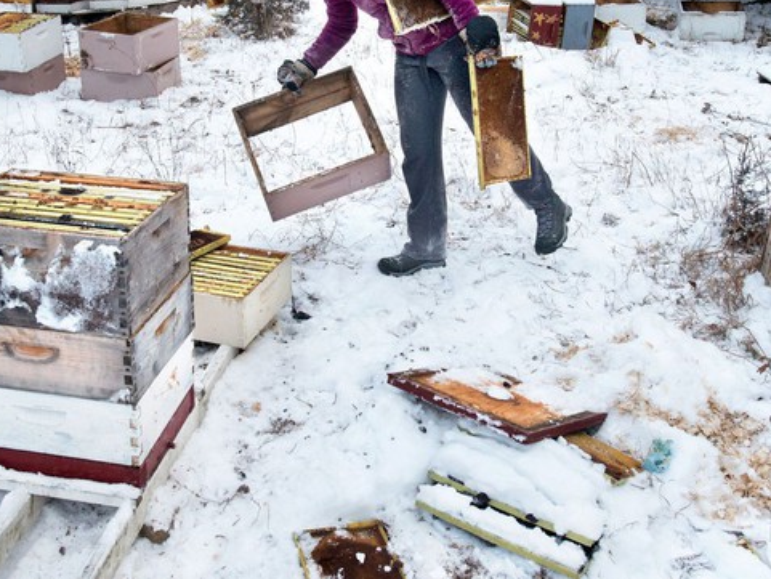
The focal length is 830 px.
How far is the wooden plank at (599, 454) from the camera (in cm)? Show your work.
Endpoints: (573, 434), (634, 475)
Actual span ≈ 24.4 cm
Span in pixels = √((634 − 573)² + (475 − 434)²) = 73 px
Distance = focal length × actual span ÷ span in pixels = 830 × 24.4 ÷ 73 = 277.4 cm
